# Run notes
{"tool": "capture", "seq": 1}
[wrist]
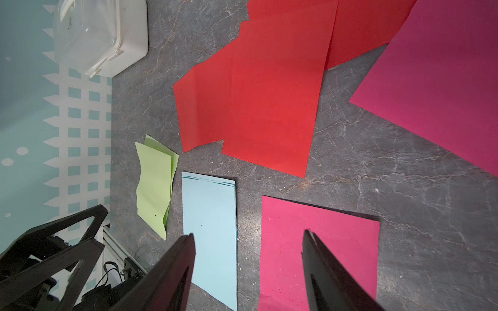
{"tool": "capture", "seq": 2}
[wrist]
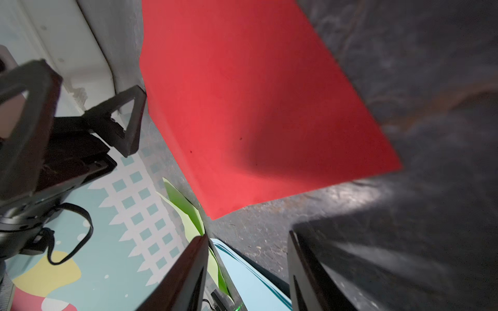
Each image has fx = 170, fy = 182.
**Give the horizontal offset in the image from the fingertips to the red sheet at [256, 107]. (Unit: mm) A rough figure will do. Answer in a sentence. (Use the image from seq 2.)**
The lateral shift required before the jaws line up with the red sheet at [256, 107] is 4 millimeters to the right.

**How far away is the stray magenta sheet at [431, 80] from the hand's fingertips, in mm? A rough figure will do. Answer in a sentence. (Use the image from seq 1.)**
The stray magenta sheet at [431, 80] sits 224 millimeters from the gripper's fingertips.

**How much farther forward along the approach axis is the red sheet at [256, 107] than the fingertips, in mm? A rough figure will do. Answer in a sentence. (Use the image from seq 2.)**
The remaining forward travel before the fingers are even with the red sheet at [256, 107] is 16 millimeters.

